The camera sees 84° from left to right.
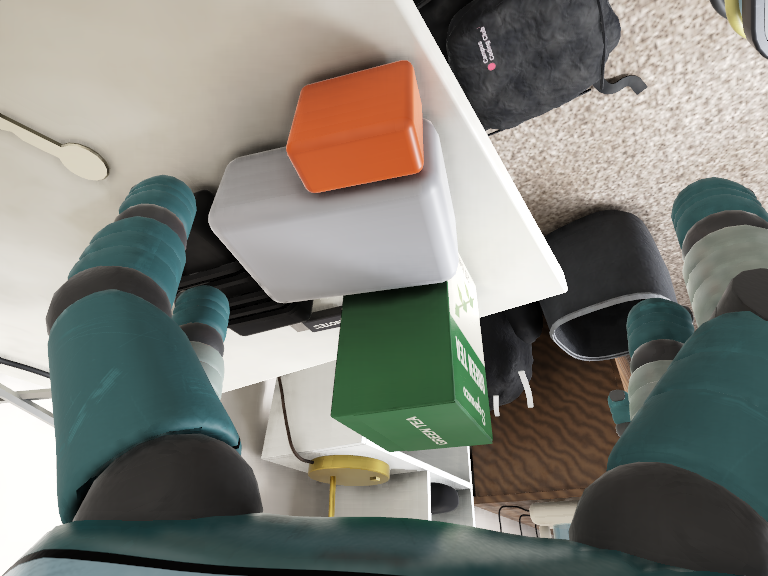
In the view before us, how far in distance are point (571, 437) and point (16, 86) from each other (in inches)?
58.67

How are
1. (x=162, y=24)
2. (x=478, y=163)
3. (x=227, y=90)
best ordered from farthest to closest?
(x=478, y=163)
(x=227, y=90)
(x=162, y=24)

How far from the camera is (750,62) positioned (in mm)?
893

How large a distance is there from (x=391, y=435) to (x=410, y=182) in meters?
0.139

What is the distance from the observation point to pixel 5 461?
1.661 feet

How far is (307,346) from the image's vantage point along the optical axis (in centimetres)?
39.1

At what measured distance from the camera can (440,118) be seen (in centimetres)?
20.0

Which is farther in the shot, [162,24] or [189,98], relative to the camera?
[189,98]

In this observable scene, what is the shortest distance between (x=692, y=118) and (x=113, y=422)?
1.281 meters

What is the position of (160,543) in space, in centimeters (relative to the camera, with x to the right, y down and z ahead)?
(-1.9, 2.1, 3.6)

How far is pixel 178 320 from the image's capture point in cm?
12.5

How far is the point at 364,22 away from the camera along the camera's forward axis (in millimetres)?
167

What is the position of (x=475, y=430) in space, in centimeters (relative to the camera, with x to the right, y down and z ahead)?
(4.8, 7.4, 22.3)

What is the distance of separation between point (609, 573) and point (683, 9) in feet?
3.637

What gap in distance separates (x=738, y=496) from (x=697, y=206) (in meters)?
0.076

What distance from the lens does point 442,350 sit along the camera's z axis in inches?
8.19

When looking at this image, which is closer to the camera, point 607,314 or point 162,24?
point 162,24

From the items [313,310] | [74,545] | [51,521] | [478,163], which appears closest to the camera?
[74,545]

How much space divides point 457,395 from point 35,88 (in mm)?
237

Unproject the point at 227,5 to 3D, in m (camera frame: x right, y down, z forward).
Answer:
(-0.060, -0.108, 0.164)

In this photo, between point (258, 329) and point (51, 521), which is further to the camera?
point (51, 521)

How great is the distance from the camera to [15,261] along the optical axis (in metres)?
0.301

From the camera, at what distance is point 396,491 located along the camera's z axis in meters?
0.822
